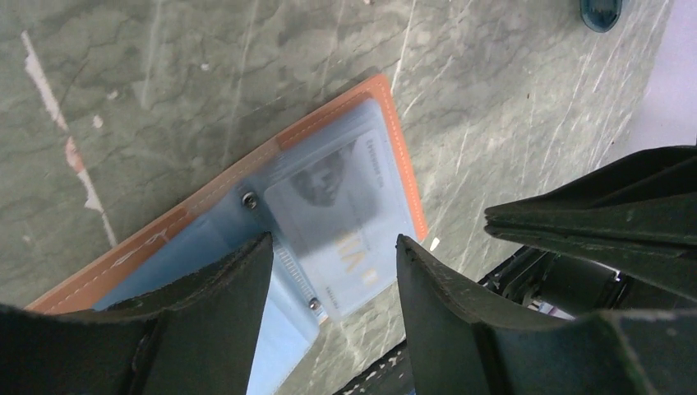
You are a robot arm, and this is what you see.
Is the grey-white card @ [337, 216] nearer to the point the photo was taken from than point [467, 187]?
Yes
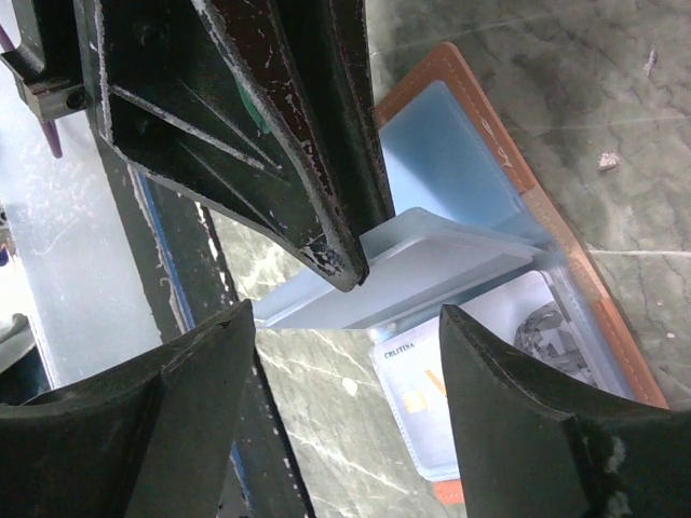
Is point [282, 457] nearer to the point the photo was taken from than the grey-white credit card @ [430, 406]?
No
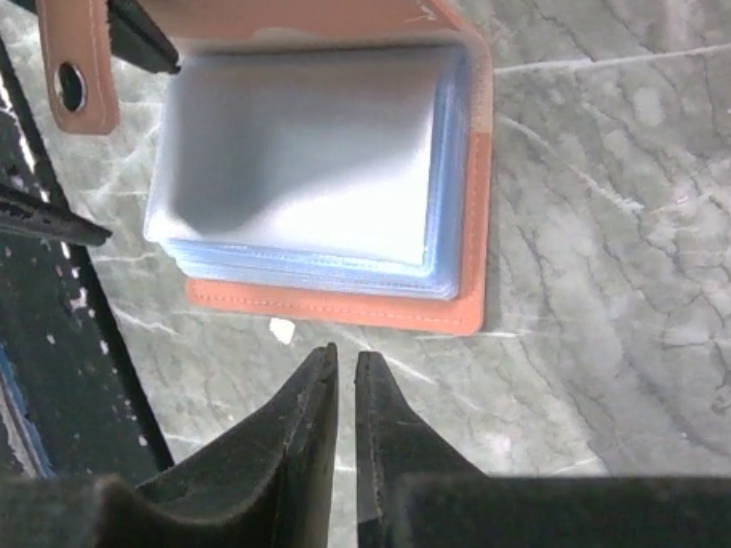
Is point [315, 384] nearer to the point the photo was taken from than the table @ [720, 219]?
Yes
